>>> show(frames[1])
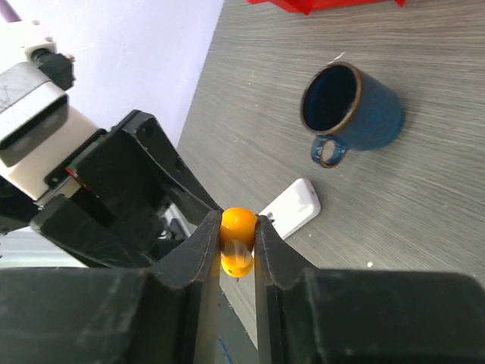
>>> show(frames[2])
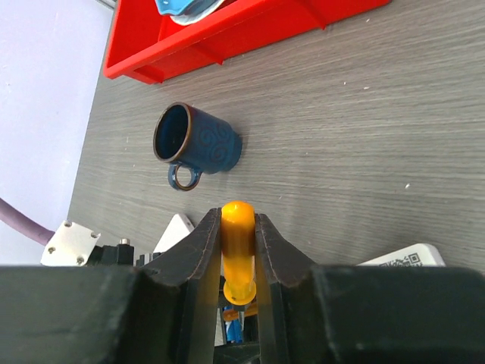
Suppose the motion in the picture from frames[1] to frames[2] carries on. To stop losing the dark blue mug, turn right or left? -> left
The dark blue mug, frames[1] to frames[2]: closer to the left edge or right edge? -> left edge
